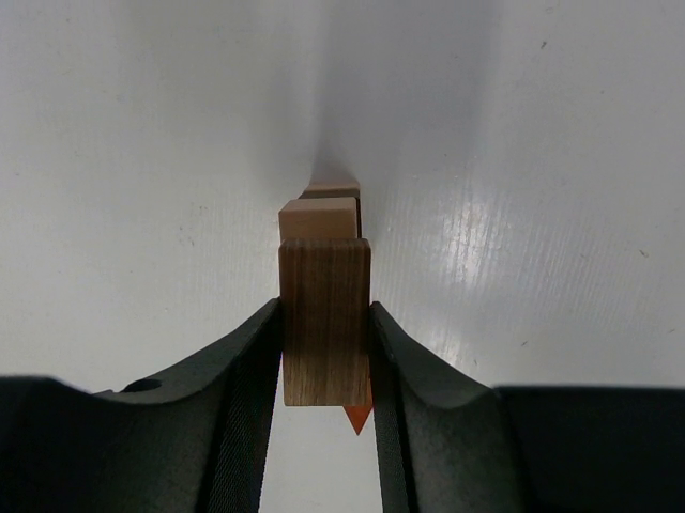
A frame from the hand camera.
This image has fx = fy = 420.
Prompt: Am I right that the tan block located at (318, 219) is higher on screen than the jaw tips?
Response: yes

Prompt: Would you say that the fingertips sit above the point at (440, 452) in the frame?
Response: yes

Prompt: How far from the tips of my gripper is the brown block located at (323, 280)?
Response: 1.3 centimeters

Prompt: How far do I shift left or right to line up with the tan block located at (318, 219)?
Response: 0.3 centimeters to the left

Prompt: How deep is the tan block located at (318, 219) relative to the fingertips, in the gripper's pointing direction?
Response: 3.1 centimeters

